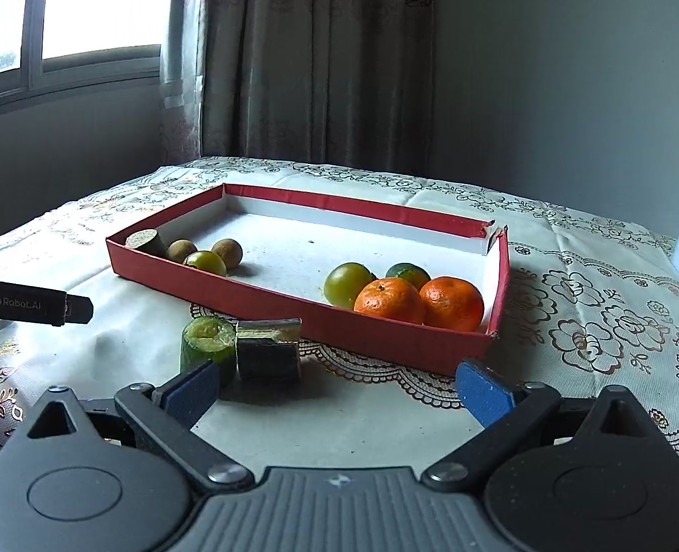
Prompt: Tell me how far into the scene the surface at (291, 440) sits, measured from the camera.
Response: 17 cm.

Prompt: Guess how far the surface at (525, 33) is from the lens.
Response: 90 cm.

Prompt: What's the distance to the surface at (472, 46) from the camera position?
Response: 105 cm.

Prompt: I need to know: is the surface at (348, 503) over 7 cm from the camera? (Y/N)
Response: N.

